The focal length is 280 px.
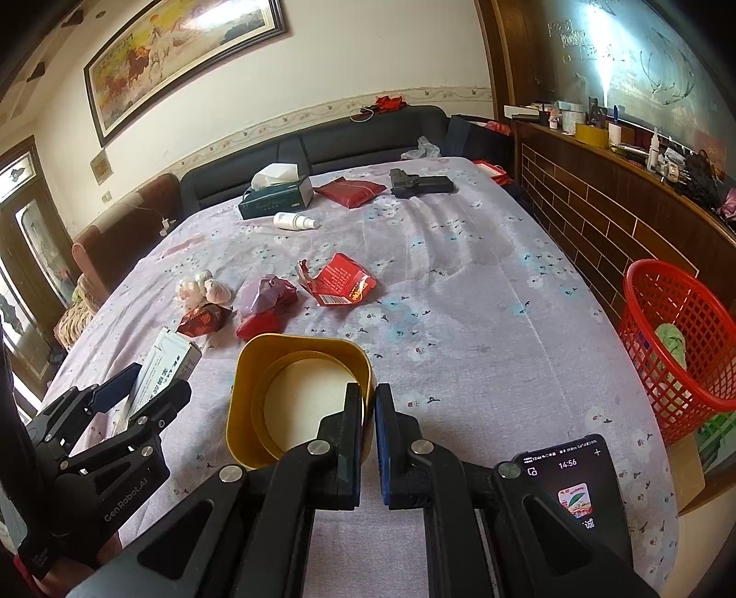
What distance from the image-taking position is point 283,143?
4.508ft

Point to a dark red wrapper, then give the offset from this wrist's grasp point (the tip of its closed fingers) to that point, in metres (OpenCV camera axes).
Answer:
(203, 320), offset (-0.165, -0.034, 0.128)

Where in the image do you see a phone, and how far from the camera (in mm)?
(571, 488), 112 mm

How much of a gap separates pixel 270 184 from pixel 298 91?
1.376 metres

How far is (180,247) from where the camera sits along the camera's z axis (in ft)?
1.823

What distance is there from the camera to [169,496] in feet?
0.515

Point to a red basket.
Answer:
(676, 341)

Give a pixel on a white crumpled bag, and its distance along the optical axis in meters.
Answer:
[200,288], 0.341 meters

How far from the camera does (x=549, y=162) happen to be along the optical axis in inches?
27.54

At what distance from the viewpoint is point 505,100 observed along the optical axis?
98.9 centimetres

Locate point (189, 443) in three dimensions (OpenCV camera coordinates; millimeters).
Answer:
(-152, 110, 196)

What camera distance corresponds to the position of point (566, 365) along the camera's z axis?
7.15 inches

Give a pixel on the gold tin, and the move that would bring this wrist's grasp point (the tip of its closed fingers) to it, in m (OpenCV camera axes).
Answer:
(299, 396), offset (-0.032, 0.002, 0.004)

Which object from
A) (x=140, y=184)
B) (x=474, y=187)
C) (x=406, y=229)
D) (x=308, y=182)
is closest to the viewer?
(x=406, y=229)

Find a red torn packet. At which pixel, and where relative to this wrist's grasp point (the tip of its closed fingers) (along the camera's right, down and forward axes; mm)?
[341,281], offset (-25, -76, 172)

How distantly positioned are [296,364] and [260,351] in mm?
19

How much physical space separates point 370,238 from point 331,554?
14.17 inches

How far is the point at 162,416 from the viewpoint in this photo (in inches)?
5.07

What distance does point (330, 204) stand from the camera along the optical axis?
51.9 centimetres

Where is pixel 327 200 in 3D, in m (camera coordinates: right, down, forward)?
(-0.073, -0.238, 0.538)

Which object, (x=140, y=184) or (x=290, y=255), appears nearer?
(x=290, y=255)

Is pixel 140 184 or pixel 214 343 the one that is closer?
pixel 214 343

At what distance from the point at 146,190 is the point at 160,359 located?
202.2cm
